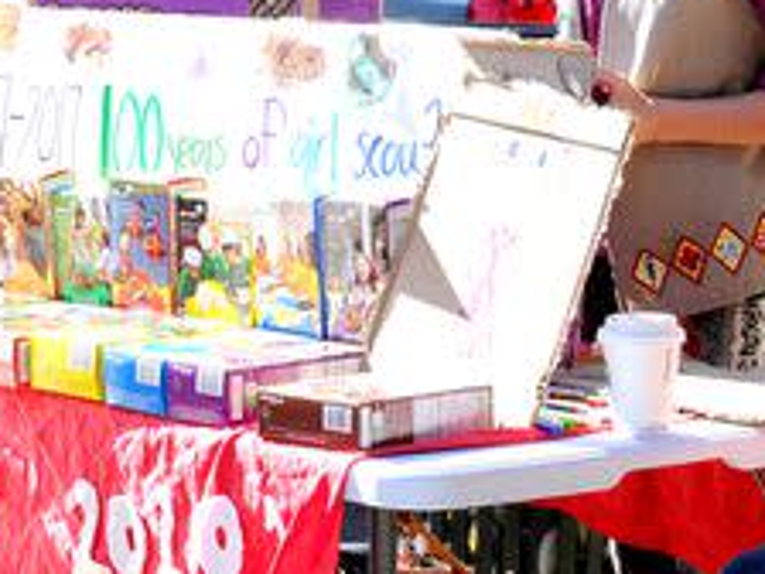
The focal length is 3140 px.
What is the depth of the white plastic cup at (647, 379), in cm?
403.5
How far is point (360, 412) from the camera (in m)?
3.959
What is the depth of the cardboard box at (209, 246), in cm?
454.7
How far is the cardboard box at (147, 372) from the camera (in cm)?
423.0
